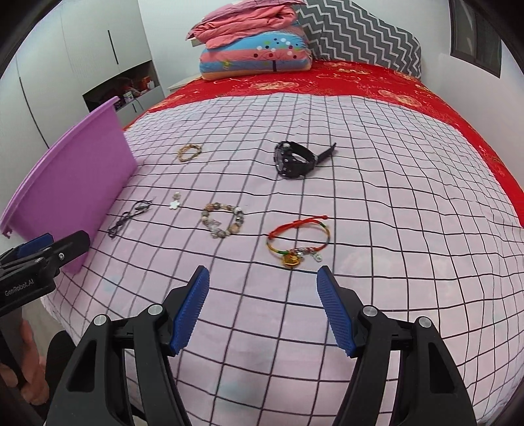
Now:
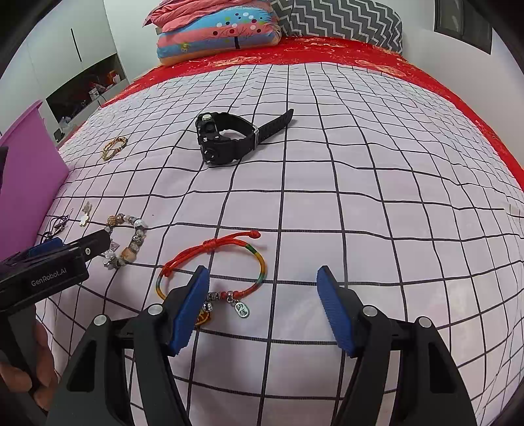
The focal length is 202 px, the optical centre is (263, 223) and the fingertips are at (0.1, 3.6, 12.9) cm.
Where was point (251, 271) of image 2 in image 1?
[321, 238]
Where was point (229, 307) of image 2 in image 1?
[310, 256]
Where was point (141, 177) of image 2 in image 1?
[230, 179]
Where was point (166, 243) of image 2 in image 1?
[266, 222]
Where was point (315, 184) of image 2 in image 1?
[353, 195]
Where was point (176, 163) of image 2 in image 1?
[258, 172]
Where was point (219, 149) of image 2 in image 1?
[294, 168]
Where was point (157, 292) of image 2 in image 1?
[269, 248]
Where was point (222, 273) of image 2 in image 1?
[305, 238]
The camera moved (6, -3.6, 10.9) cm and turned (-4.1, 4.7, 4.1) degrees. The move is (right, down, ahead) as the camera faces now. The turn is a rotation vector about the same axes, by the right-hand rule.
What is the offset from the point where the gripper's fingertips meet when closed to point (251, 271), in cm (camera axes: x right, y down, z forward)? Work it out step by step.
Match in image 1: (321, 238)
Lens distortion: too large to triangulate
Estimated depth ≈ 13.2 cm
Right of the camera = (x − centre x) × depth ÷ focal length = (251 − 263) × 13.2 ÷ 202 = -0.8 cm
Down from the camera = (y − centre y) × depth ÷ focal length = (271 − 223) × 13.2 ÷ 202 = 3.1 cm
Offset = (right, down, depth) − fingertips = (-0.8, 3.1, 13.2) − (0.1, 3.6, 12.9) = (-0.9, -0.5, 0.3) cm
Between the fingers? yes
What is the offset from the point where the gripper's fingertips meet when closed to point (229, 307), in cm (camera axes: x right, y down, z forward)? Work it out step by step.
Match in image 1: (310, 256)
Lens distortion: small
With the camera's turn undone = (310, 256) rotated by (4.1, -4.7, -4.1) degrees = (294, 238)
Disparity in y = 238 − 307 = -69 px
Pixels from centre = 238 − 223 = 15 px
Depth = (focal length × move down − pixels from centre × move ahead) ÷ disparity = (202 × (-3.6) − 15 × 10.9) ÷ (-69) = (-727.2 − 163.5) ÷ (-69) = -890.7 ÷ (-69) = 12.9 cm
Right of the camera ≈ -2.3 cm
Down from the camera ≈ 5.8 cm
Offset = (right, down, depth) − fingertips = (-2.3, 5.8, 12.9) − (0.1, 3.6, 12.9) = (-2.4, 2.2, 0.0) cm
Between the fingers? no
